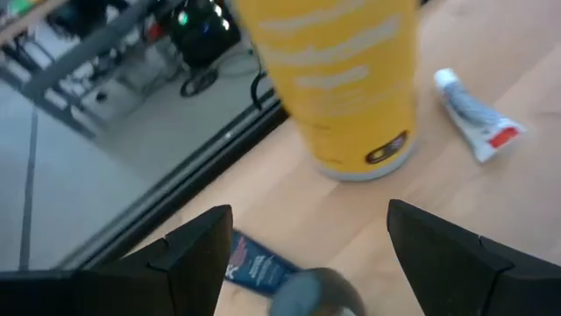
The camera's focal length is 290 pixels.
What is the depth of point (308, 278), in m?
0.117
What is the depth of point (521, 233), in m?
0.192
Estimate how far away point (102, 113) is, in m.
2.513
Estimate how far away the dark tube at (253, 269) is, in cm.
22.7
